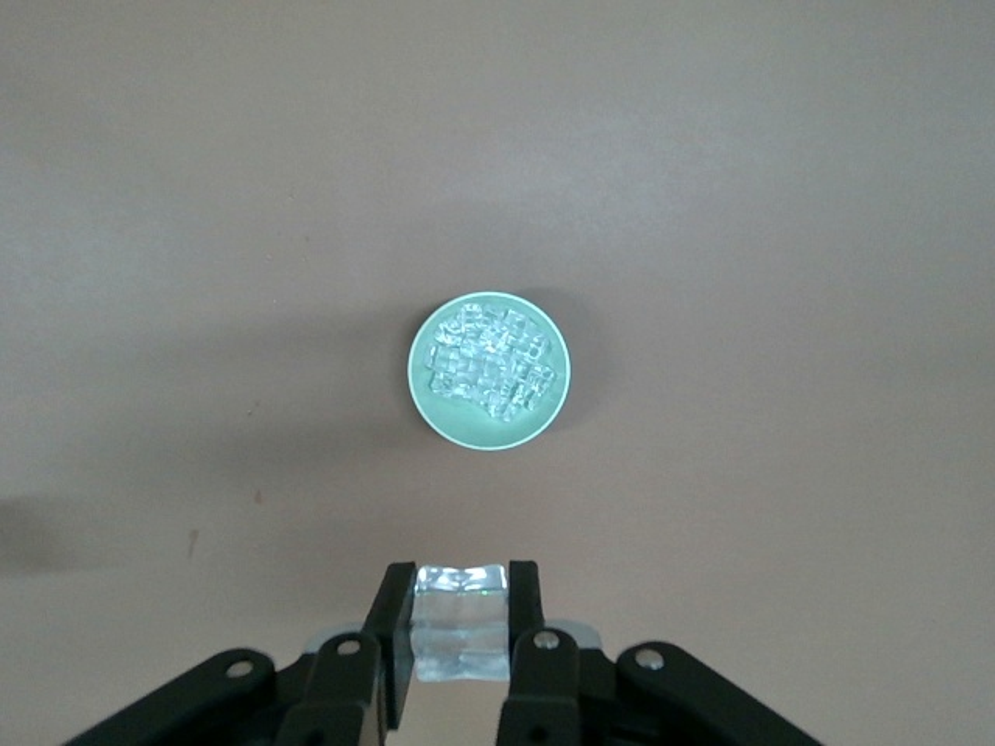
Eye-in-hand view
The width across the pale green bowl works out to 136 mm.
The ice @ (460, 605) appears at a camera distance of 140 mm.
